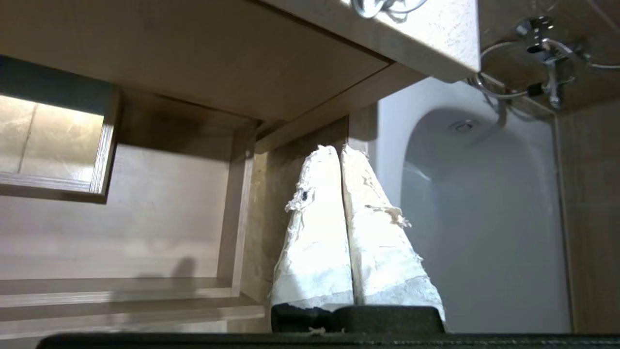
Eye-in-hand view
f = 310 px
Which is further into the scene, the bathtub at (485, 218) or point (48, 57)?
The bathtub at (485, 218)
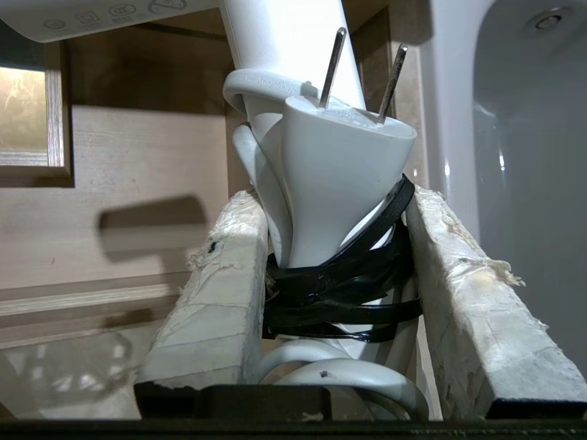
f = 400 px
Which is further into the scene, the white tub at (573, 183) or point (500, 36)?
The white tub at (573, 183)
